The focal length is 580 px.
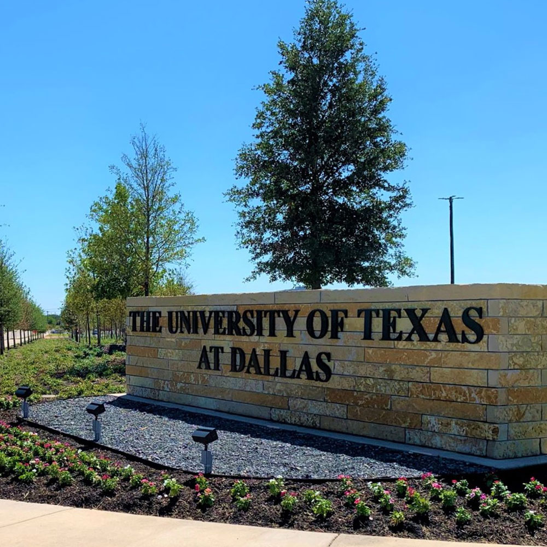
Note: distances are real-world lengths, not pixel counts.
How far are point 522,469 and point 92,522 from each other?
15.1 ft

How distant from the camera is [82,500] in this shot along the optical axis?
567 centimetres

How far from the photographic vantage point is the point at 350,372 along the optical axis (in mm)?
8555

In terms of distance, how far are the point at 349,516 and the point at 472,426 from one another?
113 inches

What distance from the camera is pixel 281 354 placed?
9.59 meters

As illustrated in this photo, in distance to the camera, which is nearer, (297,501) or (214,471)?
(297,501)

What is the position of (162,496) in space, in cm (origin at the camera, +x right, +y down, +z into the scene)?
(-108, 218, 565)

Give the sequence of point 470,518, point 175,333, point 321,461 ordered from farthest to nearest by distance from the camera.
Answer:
point 175,333
point 321,461
point 470,518

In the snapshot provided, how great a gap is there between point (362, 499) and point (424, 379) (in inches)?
108

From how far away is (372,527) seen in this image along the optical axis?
15.4 feet

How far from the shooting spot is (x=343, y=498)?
17.6 ft

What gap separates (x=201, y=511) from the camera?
524cm

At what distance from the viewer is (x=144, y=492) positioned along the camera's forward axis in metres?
5.63

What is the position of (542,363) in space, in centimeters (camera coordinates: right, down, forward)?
(339, 113, 730)

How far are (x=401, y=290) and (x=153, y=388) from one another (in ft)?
21.4

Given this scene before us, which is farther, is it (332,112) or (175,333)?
(332,112)

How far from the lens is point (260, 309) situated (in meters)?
10.0

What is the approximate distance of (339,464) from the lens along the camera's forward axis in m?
6.61

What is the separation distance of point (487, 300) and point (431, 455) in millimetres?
2009

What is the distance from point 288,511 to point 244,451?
235 cm

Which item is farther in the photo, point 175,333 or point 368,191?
point 368,191

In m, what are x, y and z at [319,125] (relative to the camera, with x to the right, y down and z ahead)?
(1.52, -4.88, 19.09)

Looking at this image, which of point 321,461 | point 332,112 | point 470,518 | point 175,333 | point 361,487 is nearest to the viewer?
point 470,518
